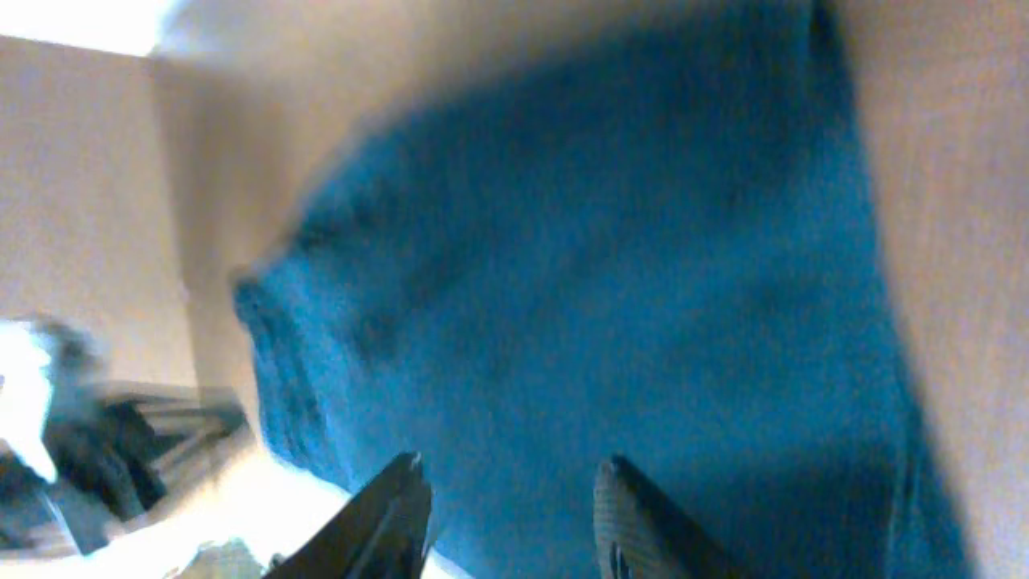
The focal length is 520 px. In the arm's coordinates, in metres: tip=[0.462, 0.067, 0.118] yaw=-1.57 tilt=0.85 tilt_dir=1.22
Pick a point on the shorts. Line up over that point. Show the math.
Shorts: pixel (611, 275)
Spot straight below the gripper: (778, 348)
Error right in the picture: about -0.072 m
Error up in the picture: about 0.017 m
Picture right, in the arm's axes = (cos(yaw), sin(yaw)) = (cos(-1.57), sin(-1.57)) = (0.001, -1.000)
Picture up, in the arm's axes = (-sin(yaw), cos(yaw)) = (1.000, 0.001)
Move = error right * picture right + error up * picture up = -0.072 * (0.001, -1.000) + 0.017 * (1.000, 0.001) = (0.017, 0.072) m
Target = tip + move = (0.462, 0.067) + (0.017, 0.072) = (0.479, 0.139) m
Length of the move = sqrt(0.017^2 + 0.072^2) = 0.074 m
Lined up to begin with (within 0.02 m)? 0.074 >= 0.02, so no
